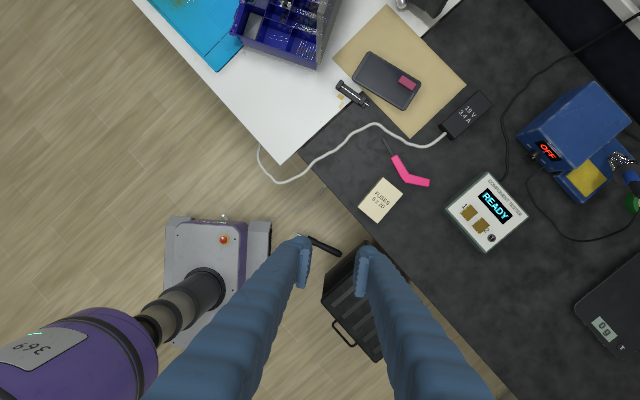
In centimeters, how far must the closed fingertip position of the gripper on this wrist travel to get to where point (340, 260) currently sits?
118.1

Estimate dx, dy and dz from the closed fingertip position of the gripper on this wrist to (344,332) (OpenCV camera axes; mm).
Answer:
(113, 615, 1162)

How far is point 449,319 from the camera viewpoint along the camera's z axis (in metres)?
0.683

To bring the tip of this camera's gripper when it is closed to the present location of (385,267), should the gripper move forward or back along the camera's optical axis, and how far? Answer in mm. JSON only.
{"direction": "back", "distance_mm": 51}

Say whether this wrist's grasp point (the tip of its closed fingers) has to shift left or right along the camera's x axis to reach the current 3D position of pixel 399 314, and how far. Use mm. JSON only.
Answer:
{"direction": "right", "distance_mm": 28}

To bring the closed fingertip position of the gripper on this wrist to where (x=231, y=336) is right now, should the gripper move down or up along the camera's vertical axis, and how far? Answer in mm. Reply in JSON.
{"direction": "up", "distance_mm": 19}

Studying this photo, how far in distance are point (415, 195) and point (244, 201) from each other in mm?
1002

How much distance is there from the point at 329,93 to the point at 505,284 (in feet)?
2.037

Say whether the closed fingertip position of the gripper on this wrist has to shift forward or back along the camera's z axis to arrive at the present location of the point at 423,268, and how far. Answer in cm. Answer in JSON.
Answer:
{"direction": "forward", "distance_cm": 38.8}

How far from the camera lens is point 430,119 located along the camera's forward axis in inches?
26.45

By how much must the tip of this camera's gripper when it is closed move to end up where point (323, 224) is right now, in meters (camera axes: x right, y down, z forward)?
(0.005, 0.058, 1.151)

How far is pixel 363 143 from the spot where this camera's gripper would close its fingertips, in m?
0.447

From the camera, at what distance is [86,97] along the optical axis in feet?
4.909

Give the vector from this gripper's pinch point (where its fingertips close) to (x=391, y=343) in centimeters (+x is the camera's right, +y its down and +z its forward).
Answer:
(2.2, 0.3, -15.7)

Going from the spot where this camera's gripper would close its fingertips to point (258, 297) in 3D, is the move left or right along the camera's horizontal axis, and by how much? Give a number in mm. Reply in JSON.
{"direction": "left", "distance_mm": 43}

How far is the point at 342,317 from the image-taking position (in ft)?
3.608

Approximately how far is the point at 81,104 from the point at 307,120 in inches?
59.40

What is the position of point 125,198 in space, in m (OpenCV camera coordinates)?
(-1.032, -0.008, 1.501)

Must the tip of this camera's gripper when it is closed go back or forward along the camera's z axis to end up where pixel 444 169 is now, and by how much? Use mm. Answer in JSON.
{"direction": "forward", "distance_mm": 378}

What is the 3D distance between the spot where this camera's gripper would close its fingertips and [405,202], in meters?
0.436
